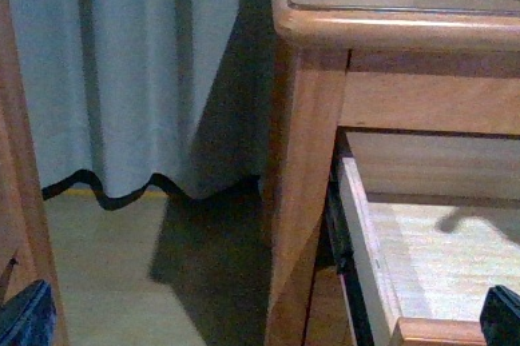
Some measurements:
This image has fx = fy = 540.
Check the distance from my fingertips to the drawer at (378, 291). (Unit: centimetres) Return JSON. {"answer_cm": 18.4}
